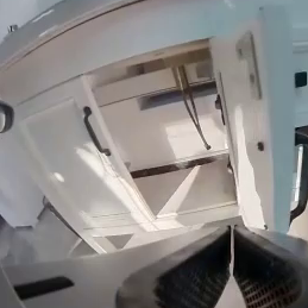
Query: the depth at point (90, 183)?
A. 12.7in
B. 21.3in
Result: B
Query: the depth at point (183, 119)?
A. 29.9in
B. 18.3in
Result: A
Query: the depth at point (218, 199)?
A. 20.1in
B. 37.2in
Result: A
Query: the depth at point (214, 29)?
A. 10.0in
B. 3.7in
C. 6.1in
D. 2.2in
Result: A
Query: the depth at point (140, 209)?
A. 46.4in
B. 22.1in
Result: B
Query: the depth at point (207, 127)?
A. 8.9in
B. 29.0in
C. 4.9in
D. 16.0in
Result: B
